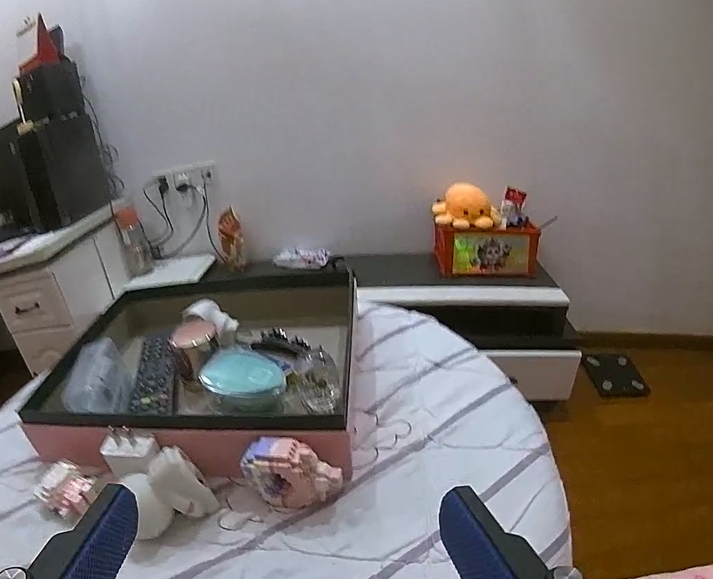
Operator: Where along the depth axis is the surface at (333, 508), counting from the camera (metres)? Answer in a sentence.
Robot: Along the camera's viewing axis, the surface at (333, 508) is 0.250 metres out.
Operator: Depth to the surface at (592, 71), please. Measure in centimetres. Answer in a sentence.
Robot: The surface at (592, 71) lies at roughly 122.7 centimetres from the camera.
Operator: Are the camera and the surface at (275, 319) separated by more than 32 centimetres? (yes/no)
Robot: Yes.
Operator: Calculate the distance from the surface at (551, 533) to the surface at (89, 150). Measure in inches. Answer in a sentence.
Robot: Measured point to point, the surface at (551, 533) and the surface at (89, 150) are 62.8 inches apart.
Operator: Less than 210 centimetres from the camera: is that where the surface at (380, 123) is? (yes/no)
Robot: Yes.
